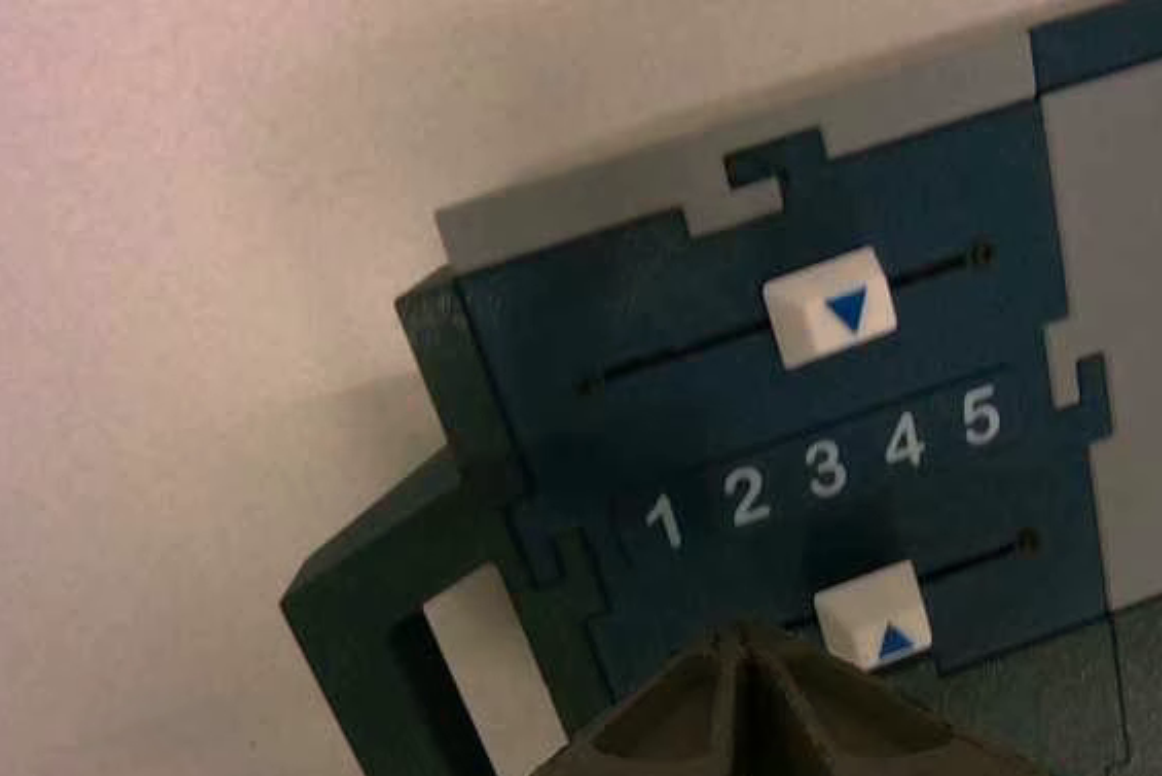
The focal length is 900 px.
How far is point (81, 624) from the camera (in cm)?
23.2
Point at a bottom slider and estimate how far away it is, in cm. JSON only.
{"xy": [873, 614], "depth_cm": 15.4}
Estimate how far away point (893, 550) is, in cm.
16.6
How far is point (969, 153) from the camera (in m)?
0.146
